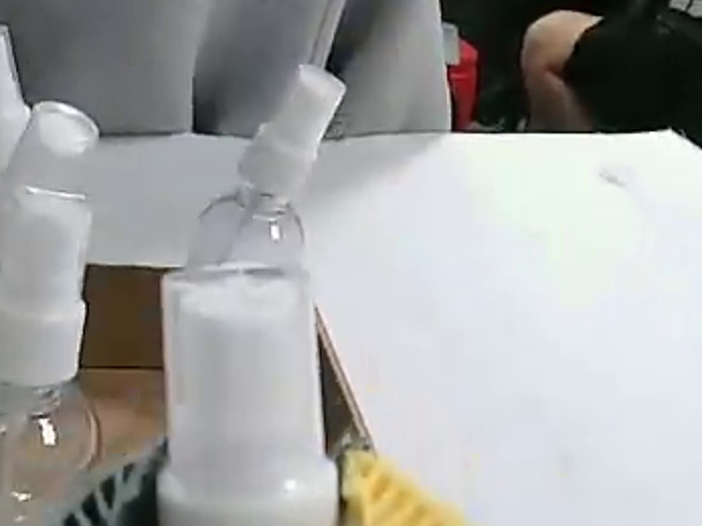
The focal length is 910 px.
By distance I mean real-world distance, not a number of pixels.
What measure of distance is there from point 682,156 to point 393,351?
445 millimetres

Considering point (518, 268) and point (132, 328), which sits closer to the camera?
point (132, 328)

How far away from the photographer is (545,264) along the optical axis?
572mm

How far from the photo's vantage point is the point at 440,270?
534 mm

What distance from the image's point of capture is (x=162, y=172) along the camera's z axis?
54.9cm

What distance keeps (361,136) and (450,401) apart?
28.5 cm

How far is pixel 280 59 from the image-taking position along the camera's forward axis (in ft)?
1.861

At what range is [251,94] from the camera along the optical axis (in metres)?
0.576

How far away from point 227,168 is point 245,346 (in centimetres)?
47.8

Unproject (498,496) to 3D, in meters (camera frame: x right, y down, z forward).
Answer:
(0.061, 0.097, 0.384)

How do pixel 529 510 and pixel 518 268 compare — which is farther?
pixel 518 268

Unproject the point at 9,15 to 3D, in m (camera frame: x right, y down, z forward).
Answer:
(-0.178, -0.129, 0.466)

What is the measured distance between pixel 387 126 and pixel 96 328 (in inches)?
12.98

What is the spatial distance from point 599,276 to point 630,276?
0.023m

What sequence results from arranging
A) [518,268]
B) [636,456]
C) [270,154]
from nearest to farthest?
[270,154] < [636,456] < [518,268]

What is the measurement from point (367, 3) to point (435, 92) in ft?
0.333

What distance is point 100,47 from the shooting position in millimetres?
501

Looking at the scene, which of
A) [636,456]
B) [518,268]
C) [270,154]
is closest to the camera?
[270,154]

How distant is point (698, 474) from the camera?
43.0 cm

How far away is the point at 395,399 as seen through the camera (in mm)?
422

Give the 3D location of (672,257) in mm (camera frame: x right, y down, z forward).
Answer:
(209, -3, 619)

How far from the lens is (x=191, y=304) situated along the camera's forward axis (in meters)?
0.109
